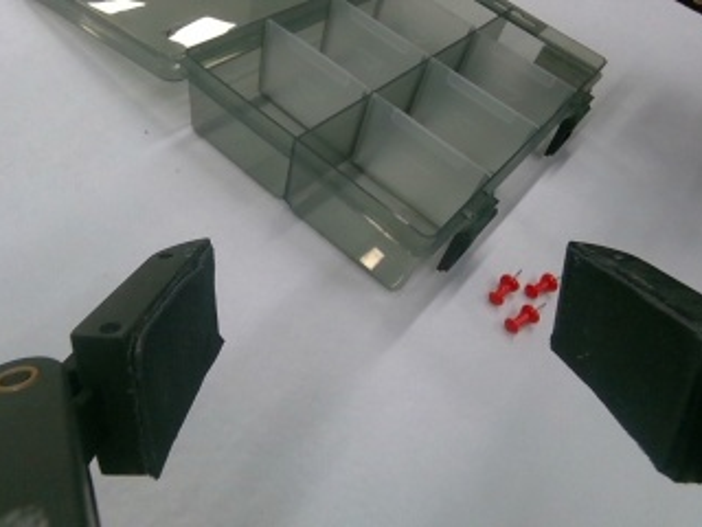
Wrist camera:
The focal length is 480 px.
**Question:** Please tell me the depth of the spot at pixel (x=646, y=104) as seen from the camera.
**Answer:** It's roughly 0.339 m from the lens.

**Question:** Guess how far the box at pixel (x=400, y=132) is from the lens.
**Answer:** Close to 0.208 m.

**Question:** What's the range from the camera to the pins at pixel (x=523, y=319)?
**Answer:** Depth: 0.203 m.

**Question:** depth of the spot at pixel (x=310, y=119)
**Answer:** Approximately 0.239 m.

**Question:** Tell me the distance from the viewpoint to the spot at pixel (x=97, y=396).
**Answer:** It's 0.071 m away.

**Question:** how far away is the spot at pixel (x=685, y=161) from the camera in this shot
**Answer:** 0.310 m or so.

